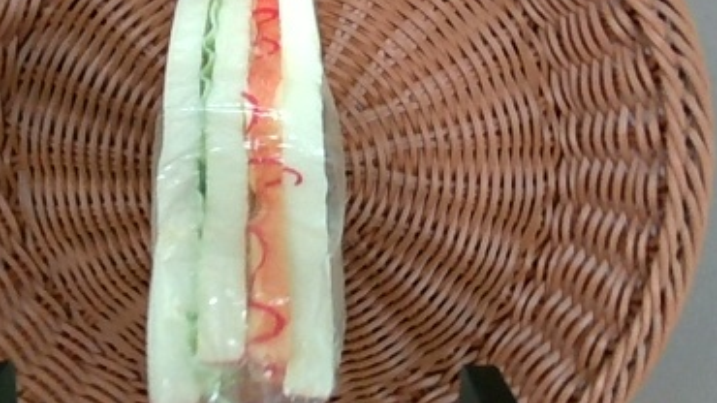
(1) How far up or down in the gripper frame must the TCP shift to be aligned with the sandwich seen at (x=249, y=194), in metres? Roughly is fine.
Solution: up by 0.03 metres
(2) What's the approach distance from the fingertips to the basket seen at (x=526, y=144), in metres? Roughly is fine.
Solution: 0.13 metres
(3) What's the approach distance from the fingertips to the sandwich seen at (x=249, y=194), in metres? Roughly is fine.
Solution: 0.05 metres
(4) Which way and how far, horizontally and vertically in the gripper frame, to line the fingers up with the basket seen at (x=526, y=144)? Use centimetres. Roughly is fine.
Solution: right by 10 centimetres, up by 3 centimetres
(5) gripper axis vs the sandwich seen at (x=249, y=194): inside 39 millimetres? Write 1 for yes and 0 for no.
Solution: 1
